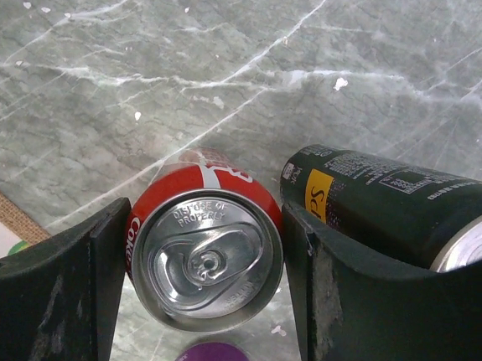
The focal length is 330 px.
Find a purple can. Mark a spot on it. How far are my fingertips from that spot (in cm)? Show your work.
Where the fingertips would meet: at (214, 204), depth: about 14.9 cm
Purple can: at (209, 355), depth: about 22.4 cm
Forward = object depth - fingertip depth = 22.4 - 14.9 = 7.5 cm
Right of the fingertips: about -0.6 cm
Down from the fingertips: about 11.2 cm
Total distance = sqrt(forward^2 + right^2 + down^2) = sqrt(7.5^2 + (-0.6)^2 + 11.2^2) = 13.5 cm
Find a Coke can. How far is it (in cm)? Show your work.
Location: (204, 249)
Edges: (151, 314), (257, 182)
Apparent span = sqrt((257 - 151)^2 + (314 - 182)^2) = 169 px
Physical span: about 6.1 cm
Distance from the camera = focal length * physical span / apparent span = 330 * 6.1 / 169 = 11.9 cm
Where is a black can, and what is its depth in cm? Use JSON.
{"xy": [419, 215], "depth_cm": 10.3}
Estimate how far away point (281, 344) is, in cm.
25.2
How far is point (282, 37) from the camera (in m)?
0.220
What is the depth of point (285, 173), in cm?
21.5
